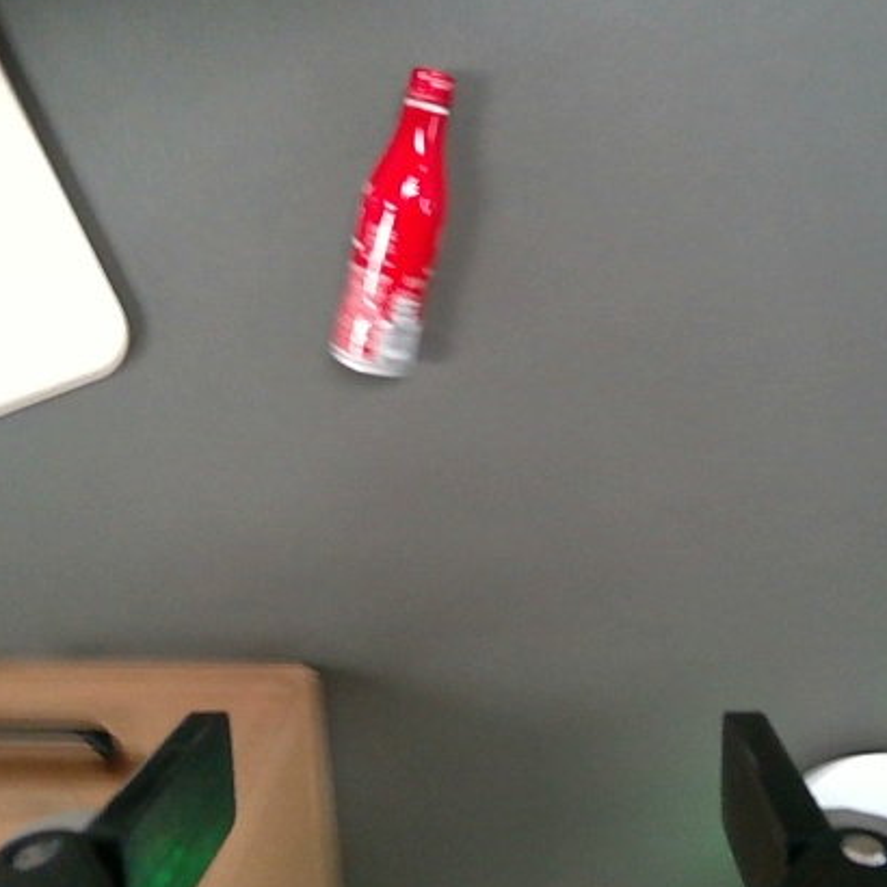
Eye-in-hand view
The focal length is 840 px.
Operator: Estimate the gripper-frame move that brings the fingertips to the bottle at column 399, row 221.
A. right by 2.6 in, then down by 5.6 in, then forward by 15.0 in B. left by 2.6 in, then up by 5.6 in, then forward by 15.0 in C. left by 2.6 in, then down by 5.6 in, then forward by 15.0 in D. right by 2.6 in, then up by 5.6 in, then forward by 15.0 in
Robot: B
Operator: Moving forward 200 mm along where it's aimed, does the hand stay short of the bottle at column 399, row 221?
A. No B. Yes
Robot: B
